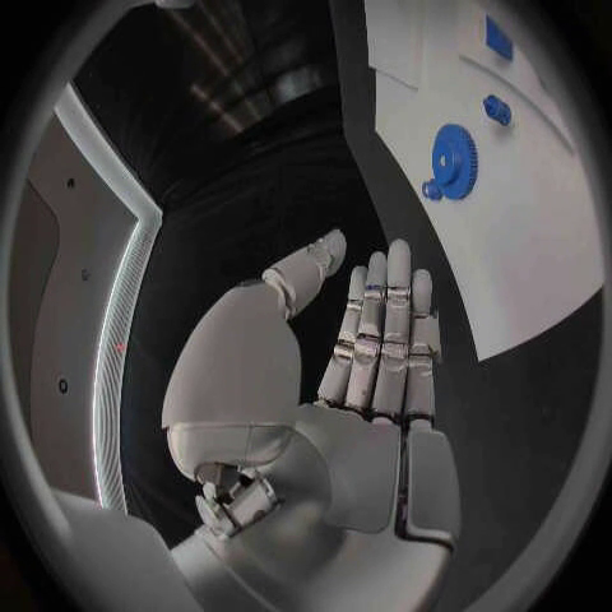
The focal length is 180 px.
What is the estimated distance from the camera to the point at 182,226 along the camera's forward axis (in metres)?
1.34

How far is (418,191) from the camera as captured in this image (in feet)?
0.67

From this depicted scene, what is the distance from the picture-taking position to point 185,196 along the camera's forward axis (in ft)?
5.12

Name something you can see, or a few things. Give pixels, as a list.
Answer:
- gear (449, 154)

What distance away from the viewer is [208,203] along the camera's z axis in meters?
1.36

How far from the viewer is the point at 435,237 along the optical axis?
0.633 ft

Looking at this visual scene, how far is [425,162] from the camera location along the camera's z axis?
0.16m

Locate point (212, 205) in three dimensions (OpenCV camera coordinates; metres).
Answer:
(-0.870, -0.733, 1.327)

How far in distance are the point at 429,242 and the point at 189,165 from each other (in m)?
2.10

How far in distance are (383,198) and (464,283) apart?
32.1 centimetres

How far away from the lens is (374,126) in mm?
291

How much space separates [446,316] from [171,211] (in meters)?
2.42

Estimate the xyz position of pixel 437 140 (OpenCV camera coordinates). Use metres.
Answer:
(0.125, -0.129, 0.110)

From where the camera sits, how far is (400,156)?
0.23 metres

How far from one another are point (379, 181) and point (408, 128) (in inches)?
8.97
